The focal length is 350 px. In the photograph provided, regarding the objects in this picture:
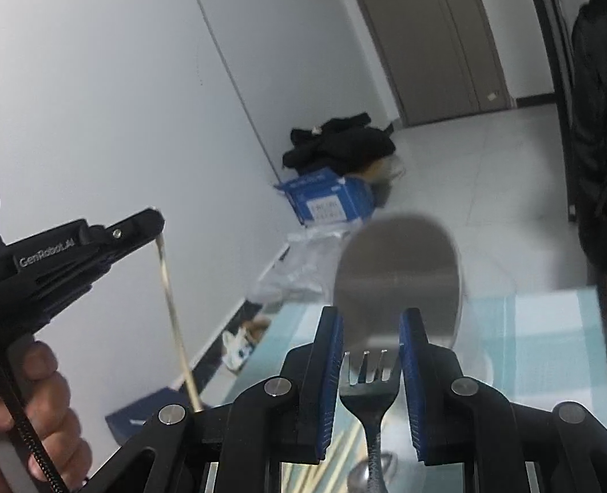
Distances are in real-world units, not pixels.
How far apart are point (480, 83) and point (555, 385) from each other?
7.781 ft

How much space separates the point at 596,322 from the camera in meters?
0.26

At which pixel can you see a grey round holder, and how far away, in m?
(399, 277), 0.256 m

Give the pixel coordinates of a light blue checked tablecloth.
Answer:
[534,345]

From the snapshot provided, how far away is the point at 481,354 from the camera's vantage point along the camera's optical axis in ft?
0.86

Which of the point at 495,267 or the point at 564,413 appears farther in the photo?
the point at 495,267

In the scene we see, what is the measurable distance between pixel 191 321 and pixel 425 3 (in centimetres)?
230.5

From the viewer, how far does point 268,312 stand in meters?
1.30

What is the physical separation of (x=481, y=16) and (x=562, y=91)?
153.4cm

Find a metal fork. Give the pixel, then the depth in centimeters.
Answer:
(372,393), 11.4 centimeters

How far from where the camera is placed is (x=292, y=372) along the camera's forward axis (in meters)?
0.10

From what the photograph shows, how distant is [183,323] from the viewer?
1.09m

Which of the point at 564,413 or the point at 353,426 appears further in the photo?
the point at 353,426

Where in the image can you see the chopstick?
(173, 317)

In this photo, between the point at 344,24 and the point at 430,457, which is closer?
the point at 430,457

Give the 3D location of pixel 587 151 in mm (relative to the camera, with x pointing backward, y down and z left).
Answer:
(-346, -126, -373)

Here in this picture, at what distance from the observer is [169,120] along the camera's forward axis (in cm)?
108.4

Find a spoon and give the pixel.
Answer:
(362, 476)

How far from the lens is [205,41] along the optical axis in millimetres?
1182

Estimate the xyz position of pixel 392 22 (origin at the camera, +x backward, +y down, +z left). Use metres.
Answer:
(-2.047, -1.570, -0.554)

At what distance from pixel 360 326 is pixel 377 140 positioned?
1333 millimetres

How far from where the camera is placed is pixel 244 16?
4.389ft
